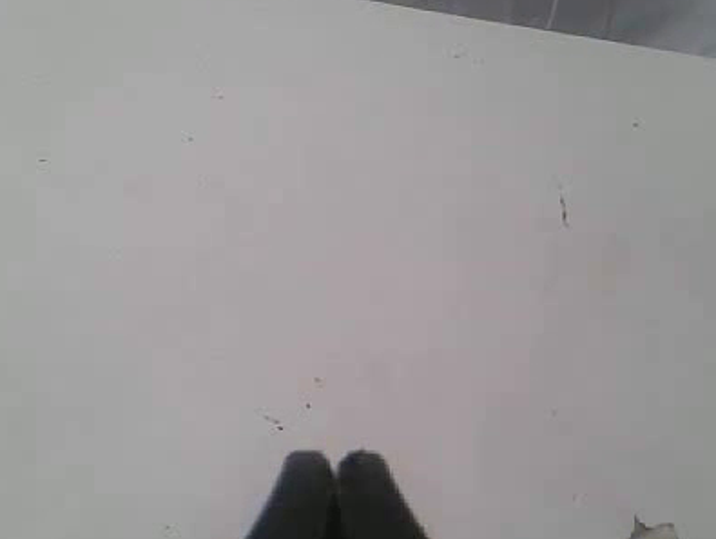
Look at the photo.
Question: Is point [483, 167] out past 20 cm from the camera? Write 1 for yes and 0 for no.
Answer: 1

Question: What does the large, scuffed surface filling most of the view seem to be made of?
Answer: It seems to be a painted or laminated board.

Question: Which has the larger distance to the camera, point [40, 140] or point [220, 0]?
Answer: Point [220, 0]

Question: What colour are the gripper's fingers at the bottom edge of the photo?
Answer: Black or very dark grey

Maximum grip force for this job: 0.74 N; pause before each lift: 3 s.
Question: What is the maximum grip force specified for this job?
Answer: The maximum grip force specified is 0.74 N.

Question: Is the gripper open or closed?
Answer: Closed, or very nearly so

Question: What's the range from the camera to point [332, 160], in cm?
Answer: 48.7 cm

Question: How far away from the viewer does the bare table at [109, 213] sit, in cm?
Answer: 41.6 cm

